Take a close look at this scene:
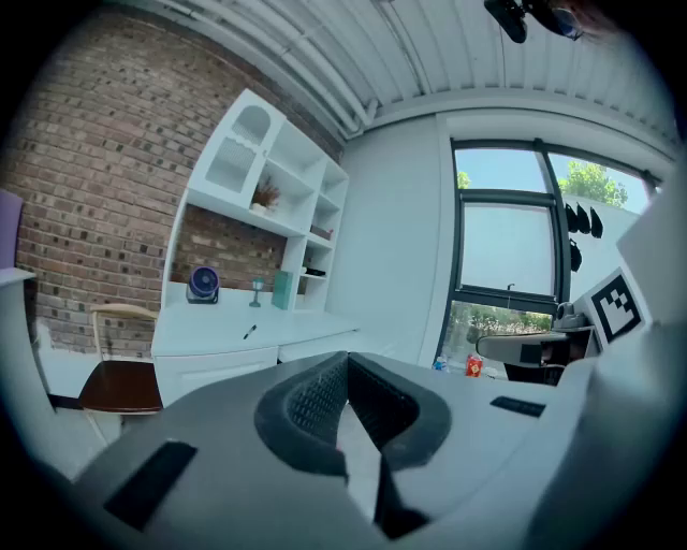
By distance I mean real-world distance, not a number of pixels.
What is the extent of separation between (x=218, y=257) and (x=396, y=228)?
1.222m

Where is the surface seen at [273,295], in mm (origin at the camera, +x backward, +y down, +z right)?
(-1081, 160, -515)

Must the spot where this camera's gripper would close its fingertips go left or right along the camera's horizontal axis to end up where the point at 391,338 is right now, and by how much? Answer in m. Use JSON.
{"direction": "right", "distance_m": 0.300}

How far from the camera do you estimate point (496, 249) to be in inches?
39.57

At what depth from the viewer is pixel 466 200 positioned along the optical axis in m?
1.137

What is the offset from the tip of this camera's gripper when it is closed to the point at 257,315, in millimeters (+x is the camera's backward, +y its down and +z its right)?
(-654, 164, -469)

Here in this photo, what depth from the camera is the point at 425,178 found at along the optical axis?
107.2cm

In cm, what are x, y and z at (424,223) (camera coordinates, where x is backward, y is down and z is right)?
(-104.0, -34.5, 54.6)

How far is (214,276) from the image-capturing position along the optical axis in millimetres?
724

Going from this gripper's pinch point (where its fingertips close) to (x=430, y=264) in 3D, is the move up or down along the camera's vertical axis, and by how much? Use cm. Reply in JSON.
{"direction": "up", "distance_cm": 11.0}

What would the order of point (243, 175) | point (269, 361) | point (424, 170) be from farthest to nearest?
1. point (424, 170)
2. point (243, 175)
3. point (269, 361)

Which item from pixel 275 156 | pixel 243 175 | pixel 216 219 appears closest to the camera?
pixel 243 175

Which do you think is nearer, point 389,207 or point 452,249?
point 452,249

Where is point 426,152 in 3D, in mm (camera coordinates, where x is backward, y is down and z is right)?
(-1089, -1019, 674)

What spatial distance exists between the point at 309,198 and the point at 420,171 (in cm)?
89.3

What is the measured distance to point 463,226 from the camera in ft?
3.780

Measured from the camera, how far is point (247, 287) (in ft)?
3.376

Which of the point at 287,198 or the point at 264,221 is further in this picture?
the point at 287,198

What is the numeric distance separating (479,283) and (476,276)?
5.6 cm

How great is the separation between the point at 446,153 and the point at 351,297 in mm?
1392

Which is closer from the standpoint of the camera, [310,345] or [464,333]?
[310,345]

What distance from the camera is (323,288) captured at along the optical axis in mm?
1227

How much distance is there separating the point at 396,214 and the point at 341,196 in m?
0.481

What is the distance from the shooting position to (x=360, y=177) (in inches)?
55.46

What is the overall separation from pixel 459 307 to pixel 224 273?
5.635 ft

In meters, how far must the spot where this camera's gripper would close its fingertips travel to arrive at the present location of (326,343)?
0.700

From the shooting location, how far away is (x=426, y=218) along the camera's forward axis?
1.038 metres
